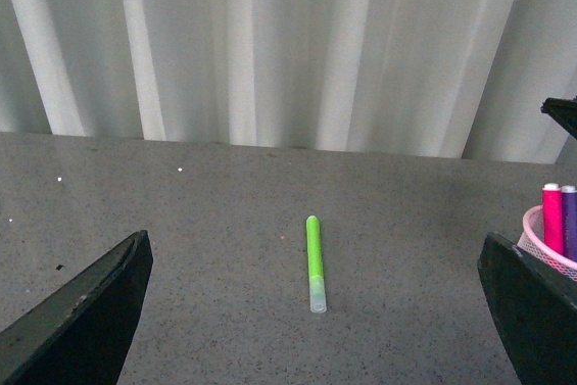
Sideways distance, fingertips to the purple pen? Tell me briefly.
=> Around 26 cm to the right.
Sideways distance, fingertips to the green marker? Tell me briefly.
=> Around 4 cm to the right.
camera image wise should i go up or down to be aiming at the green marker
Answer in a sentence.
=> Shift down, then it points at the green marker.
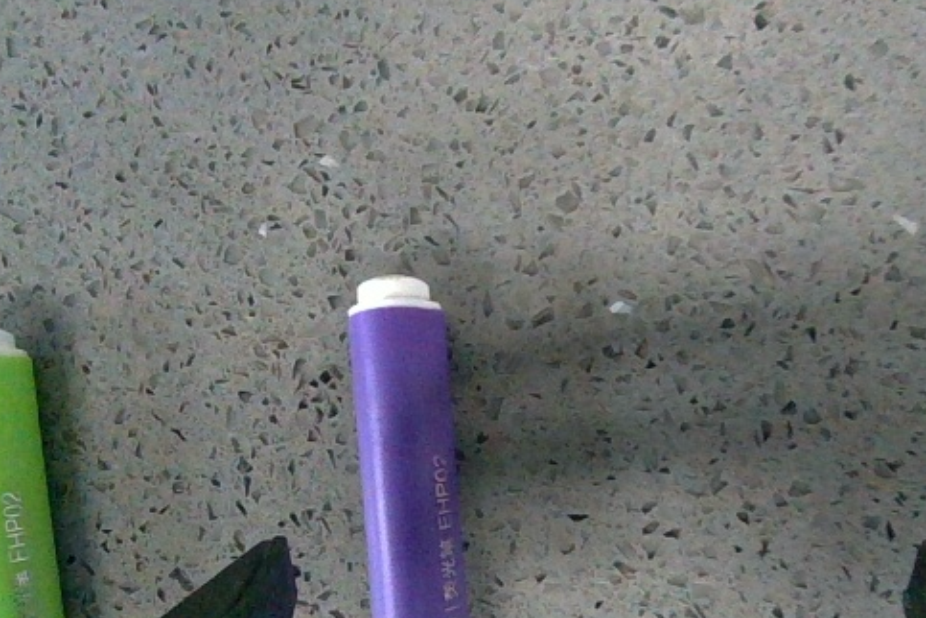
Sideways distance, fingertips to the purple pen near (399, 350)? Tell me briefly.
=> Around 3 cm to the left.
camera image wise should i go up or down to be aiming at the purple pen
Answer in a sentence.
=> Shift up, then it points at the purple pen.
